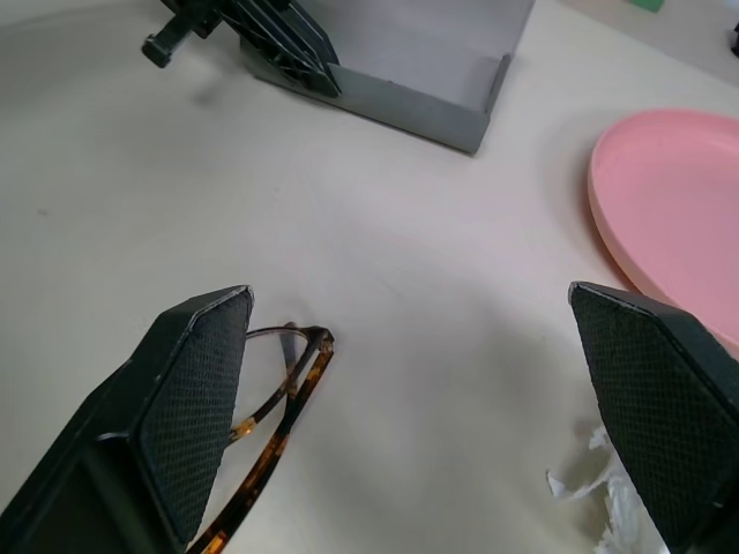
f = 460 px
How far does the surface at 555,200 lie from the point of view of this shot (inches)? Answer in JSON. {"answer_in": 10.3}
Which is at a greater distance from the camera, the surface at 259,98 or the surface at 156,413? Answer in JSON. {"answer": "surface at 259,98"}
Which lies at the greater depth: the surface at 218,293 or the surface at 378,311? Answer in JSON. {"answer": "surface at 378,311"}
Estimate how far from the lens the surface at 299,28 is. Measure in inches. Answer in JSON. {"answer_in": 9.7}
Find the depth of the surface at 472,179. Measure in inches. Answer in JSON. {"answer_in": 10.3}
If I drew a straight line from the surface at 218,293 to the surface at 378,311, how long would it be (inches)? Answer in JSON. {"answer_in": 4.6}
